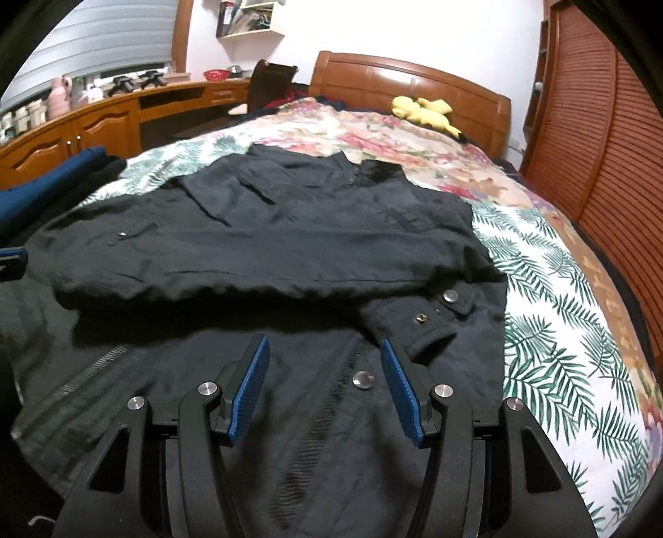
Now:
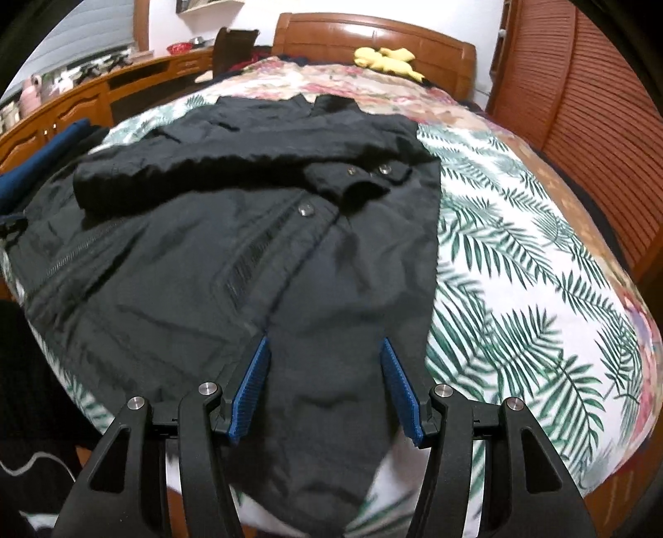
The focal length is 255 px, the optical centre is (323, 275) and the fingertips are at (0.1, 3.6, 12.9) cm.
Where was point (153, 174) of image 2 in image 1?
[157, 300]
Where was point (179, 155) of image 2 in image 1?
[193, 273]
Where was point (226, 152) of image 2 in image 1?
[259, 278]
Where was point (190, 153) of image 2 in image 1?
[209, 269]
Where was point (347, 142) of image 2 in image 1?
[414, 264]
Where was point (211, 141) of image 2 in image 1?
[238, 236]
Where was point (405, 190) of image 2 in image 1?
[470, 327]
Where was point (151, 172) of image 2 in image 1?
[154, 298]
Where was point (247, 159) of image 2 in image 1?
[288, 295]
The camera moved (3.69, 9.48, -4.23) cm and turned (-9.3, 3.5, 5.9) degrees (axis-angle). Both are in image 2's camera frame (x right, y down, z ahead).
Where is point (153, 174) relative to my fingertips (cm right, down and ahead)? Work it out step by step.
Same point in image 1: (157, 300)
Lens distortion: too large to triangulate
Depth by eye ~ 17.5 cm
Right of the camera ~ -15.0 cm
Down from the camera ~ -8.9 cm
From the fingertips = (right, down, depth) - fingertips = (-15.0, -8.9, 17.5) - (0.1, 3.6, 12.9) = (-15.1, -12.5, 4.6) cm
Between the fingers? no
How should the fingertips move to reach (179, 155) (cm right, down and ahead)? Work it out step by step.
Same point in image 1: (193, 273)
Lens distortion: too large to triangulate
Depth by eye ~ 18.9 cm
Right of the camera ~ -13.4 cm
Down from the camera ~ -11.0 cm
From the fingertips = (right, down, depth) - fingertips = (-13.4, -11.0, 18.9) - (0.1, 3.6, 12.9) = (-13.5, -14.6, 6.0) cm
Between the fingers? no
